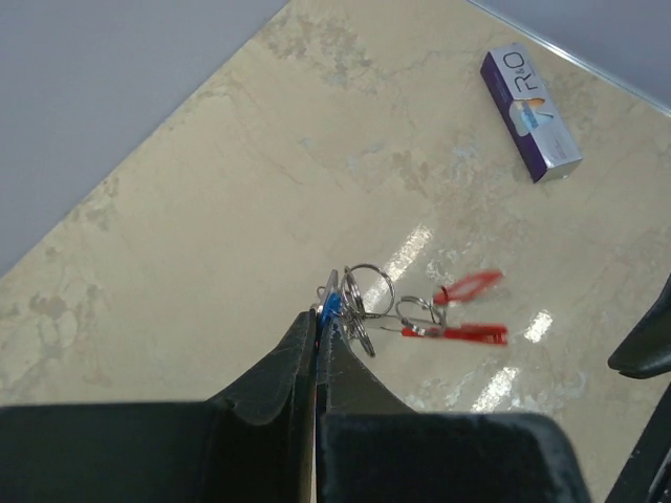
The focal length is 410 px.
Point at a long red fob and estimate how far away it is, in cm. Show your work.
Pixel: (469, 287)
Edge pixels: (434, 303), (501, 274)
Apparent size = √((501 - 434)² + (303 - 274)²) = 73 px
Real size ≈ 9.1 cm
Depth = focal length × real size / apparent size = 410 × 9.1 / 73 = 51.1 cm
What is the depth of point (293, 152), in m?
0.55
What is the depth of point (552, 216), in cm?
51.4
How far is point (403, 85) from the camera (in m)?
0.58
